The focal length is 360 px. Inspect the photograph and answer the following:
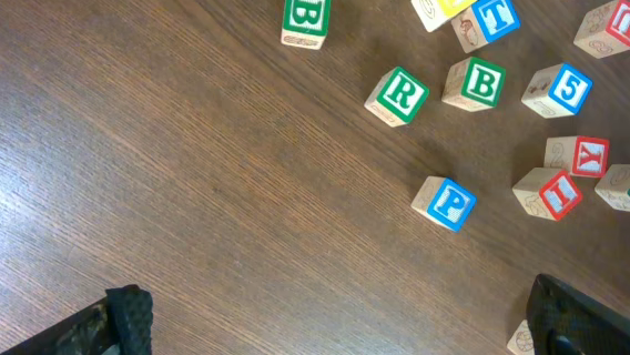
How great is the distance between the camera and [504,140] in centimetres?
29.7

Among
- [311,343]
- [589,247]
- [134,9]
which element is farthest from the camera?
[589,247]

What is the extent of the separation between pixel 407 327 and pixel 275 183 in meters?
0.162

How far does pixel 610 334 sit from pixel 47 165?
1.021 ft

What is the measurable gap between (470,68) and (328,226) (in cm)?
15.9

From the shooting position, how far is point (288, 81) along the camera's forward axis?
0.896 ft

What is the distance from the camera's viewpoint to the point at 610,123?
1.009ft

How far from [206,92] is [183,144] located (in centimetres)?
4.2

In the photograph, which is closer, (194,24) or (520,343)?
(194,24)

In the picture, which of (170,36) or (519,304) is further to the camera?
(519,304)

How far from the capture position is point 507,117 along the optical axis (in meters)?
0.296

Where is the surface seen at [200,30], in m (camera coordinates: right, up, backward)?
(-0.083, 0.107, -0.263)

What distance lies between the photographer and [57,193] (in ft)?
0.848

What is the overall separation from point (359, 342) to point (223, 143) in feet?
0.629

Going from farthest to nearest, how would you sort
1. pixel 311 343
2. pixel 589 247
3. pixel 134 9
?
pixel 589 247
pixel 311 343
pixel 134 9

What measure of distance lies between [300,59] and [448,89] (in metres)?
0.119

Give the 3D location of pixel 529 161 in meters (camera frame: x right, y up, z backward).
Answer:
(0.184, 0.014, -0.300)

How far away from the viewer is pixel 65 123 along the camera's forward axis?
0.257m

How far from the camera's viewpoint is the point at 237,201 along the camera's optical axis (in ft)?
0.898

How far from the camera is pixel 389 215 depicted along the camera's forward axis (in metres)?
0.288

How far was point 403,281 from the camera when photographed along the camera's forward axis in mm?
293

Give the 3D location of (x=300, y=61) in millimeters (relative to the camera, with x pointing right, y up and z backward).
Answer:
(-11, 88, -273)

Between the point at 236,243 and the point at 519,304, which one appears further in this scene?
the point at 519,304
